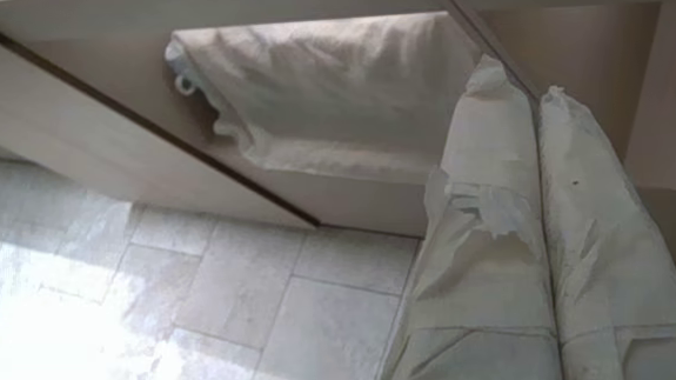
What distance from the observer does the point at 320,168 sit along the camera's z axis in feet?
4.31

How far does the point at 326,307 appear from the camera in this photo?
1717mm

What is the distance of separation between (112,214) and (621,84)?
174.6cm

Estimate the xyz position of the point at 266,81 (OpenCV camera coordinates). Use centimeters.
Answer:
(-11.5, -18.2, 130.8)

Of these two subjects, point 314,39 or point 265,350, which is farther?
point 265,350

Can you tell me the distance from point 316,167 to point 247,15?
499 millimetres

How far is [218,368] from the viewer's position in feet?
6.09

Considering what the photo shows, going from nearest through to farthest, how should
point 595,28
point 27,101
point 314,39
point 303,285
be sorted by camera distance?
point 595,28 < point 314,39 < point 27,101 < point 303,285

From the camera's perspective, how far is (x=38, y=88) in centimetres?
141.0

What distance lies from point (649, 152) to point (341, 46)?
467 mm

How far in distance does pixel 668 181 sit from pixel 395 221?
2.240 ft

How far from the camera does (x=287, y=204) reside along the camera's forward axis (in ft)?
5.51

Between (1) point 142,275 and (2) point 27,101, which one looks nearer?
(2) point 27,101

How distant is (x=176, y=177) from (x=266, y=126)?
15.85 inches

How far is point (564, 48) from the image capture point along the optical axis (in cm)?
82.1

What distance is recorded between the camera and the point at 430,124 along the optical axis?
3.649 ft

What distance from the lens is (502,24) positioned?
2.376ft

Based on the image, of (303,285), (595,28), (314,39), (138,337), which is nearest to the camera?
(595,28)

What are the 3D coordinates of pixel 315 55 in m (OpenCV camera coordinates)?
(-0.031, -0.205, 1.175)

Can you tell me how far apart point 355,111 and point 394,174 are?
11.7 centimetres

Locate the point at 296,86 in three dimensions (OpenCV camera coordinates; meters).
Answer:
(-0.063, -0.169, 1.261)

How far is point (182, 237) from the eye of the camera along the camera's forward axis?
2.11 meters

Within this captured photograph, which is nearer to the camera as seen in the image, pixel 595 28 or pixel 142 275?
pixel 595 28
